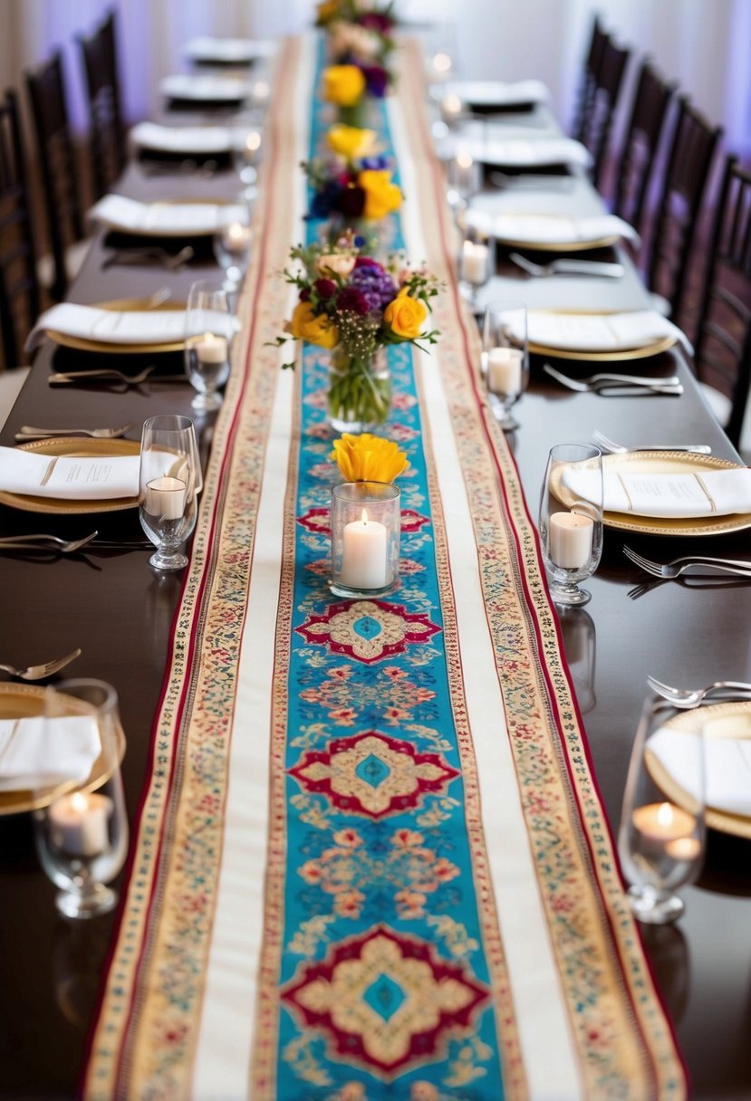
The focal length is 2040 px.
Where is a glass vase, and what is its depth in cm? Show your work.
Position in the image: (358, 390)
Edge pixels: (355, 432), (361, 356)
Span in the image = sqrt((361 - 355)^2 + (432 - 356)^2) = 76 px
Physical span ≈ 10.3 cm
Distance = focal length * physical span / span in the image = 2040 * 10.3 / 76 = 276.5 cm
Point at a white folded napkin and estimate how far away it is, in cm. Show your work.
Position in the image: (124, 326)
Edge pixels: (34, 326), (239, 326)
Span in the image = 239 - 34 = 205 px
Physical span ≈ 30.7 cm
Distance = focal length * physical span / span in the image = 2040 * 30.7 / 205 = 305.5 cm
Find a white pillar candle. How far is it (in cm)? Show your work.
Position in the image: (364, 554)
Edge pixels: (363, 588), (366, 509)
Span in the image = sqrt((366 - 363)^2 + (588 - 509)^2) = 79 px
Physical span ≈ 9.1 cm
Distance = focal length * physical span / span in the image = 2040 * 9.1 / 79 = 235.0 cm
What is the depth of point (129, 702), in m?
2.174
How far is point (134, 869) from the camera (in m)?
1.965
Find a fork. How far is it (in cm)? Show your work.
Position in the image: (616, 381)
Edge pixels: (543, 370), (682, 387)
Span in the image = sqrt((682 - 543)^2 + (387 - 370)^2) = 140 px
Physical span ≈ 20.1 cm
Distance = focal length * physical span / span in the image = 2040 * 20.1 / 140 = 292.9 cm
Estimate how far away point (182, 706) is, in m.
2.176
